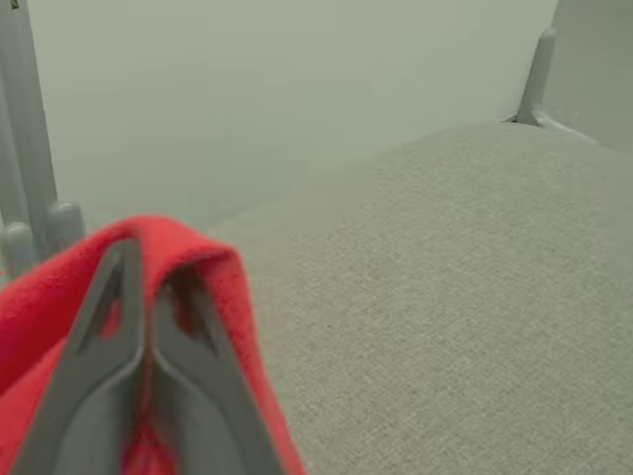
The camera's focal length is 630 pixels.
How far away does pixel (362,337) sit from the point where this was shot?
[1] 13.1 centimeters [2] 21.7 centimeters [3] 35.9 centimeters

3

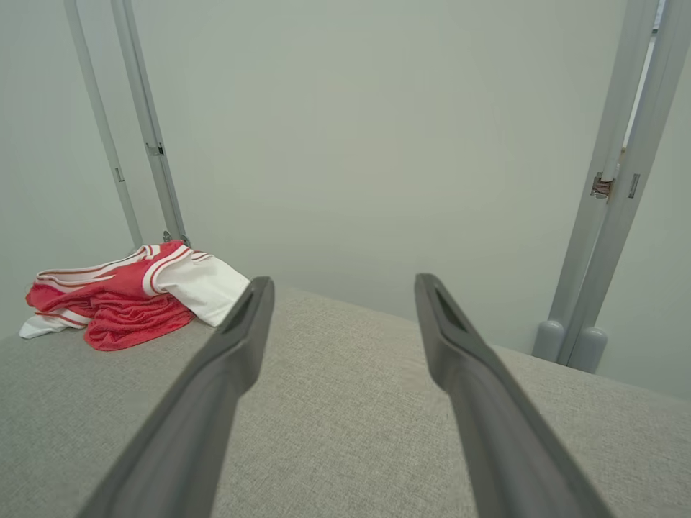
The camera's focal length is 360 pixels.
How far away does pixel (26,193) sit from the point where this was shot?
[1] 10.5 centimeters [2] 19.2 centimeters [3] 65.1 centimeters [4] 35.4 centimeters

3

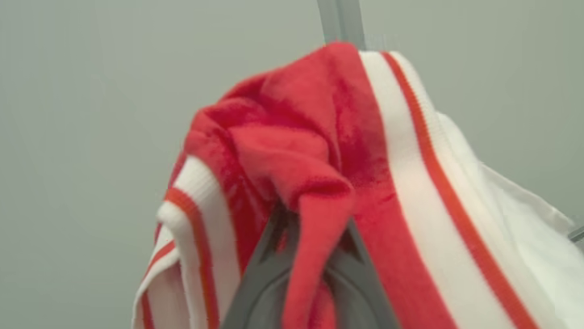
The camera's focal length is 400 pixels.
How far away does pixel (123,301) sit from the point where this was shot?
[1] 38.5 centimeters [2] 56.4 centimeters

2

